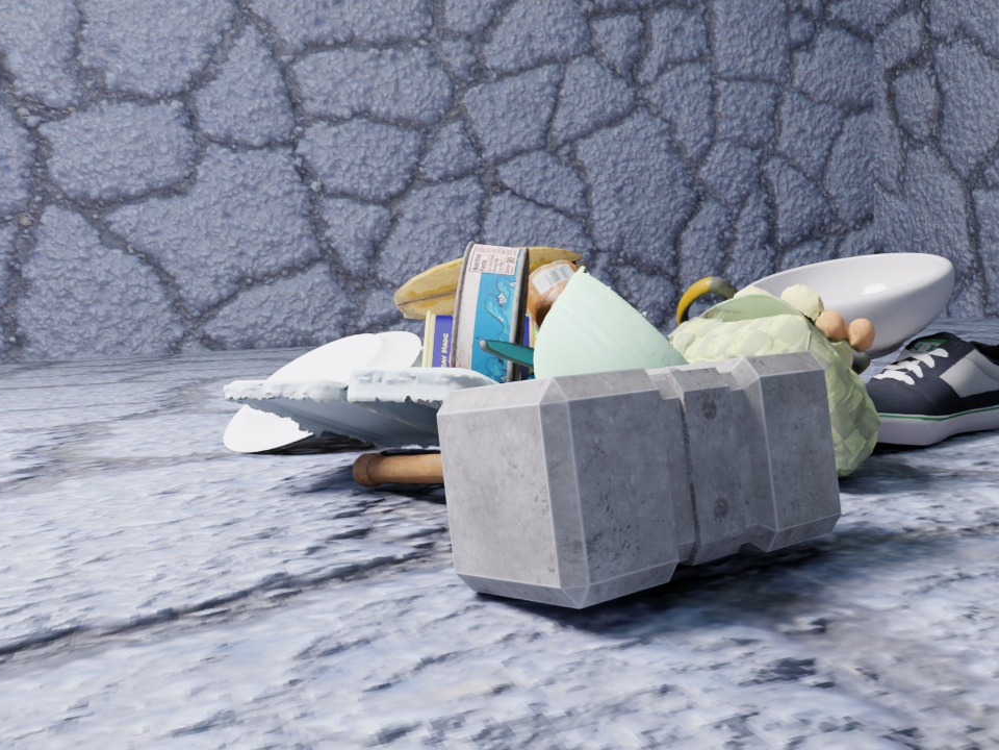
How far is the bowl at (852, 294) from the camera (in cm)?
80.9
